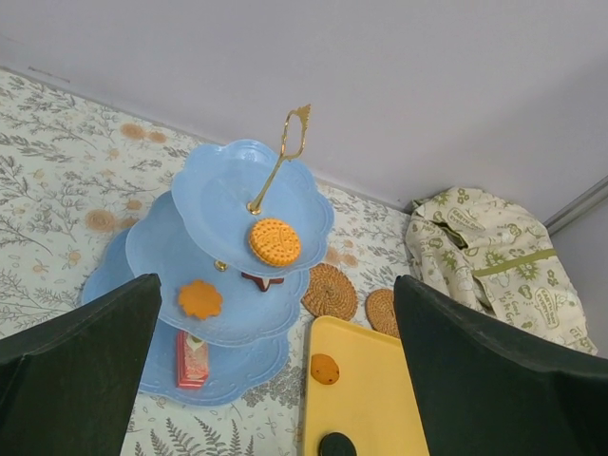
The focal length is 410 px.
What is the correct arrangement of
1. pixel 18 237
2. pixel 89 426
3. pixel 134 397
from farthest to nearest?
pixel 18 237, pixel 134 397, pixel 89 426

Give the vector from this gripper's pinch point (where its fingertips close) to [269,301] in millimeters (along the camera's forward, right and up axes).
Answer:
(298, -29, -60)

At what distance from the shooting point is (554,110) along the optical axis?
29.66 inches

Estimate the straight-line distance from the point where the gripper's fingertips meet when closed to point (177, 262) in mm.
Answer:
303

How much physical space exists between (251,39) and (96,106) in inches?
11.10

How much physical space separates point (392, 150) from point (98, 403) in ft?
2.513

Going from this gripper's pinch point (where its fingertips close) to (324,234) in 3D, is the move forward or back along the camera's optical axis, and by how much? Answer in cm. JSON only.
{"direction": "forward", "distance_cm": 24.6}

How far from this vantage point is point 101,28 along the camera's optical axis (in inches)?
23.85

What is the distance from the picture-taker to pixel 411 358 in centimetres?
13.2

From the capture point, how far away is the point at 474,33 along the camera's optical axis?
0.642 meters

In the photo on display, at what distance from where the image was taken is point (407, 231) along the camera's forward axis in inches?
32.53

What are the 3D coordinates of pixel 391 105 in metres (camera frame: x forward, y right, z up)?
(0.732, 0.155, 0.216)

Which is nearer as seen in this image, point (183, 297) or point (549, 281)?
point (183, 297)

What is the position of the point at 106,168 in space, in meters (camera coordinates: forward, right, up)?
(0.593, -0.294, 0.088)

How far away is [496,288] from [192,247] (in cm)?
58.5

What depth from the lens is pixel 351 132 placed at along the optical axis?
30.29 inches

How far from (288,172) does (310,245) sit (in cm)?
8.4

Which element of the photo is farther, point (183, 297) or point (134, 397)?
point (183, 297)

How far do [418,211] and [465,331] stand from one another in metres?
0.789

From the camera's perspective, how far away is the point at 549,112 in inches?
29.82

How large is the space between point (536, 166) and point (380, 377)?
565mm

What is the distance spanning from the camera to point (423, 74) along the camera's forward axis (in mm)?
690

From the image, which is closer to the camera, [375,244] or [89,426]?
[89,426]

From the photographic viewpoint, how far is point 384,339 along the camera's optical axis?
24.55 inches

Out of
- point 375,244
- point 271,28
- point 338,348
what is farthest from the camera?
point 375,244

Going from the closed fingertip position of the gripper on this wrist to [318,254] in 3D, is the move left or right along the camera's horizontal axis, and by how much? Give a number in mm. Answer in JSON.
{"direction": "right", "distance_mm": 23}

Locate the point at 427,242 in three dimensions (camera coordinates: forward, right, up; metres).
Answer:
(0.776, 0.231, -0.028)
